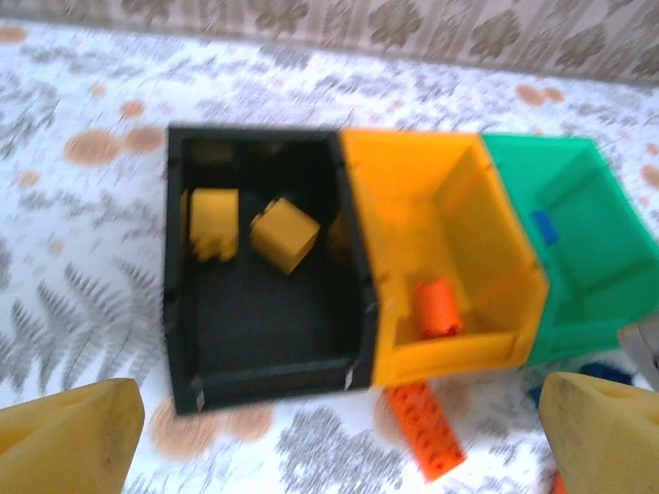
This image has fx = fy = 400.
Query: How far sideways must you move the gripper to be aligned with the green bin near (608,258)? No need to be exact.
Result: right: 9 inches
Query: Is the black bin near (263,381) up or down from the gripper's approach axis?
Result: down
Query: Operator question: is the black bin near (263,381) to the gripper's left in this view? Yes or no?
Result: yes
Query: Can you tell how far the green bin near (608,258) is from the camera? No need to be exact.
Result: 14 inches
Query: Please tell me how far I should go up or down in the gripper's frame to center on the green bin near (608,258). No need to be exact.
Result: down: 3 inches
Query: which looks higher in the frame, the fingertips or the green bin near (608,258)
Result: the green bin near (608,258)
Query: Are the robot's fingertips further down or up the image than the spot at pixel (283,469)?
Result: up
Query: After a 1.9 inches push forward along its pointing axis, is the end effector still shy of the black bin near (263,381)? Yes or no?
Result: yes
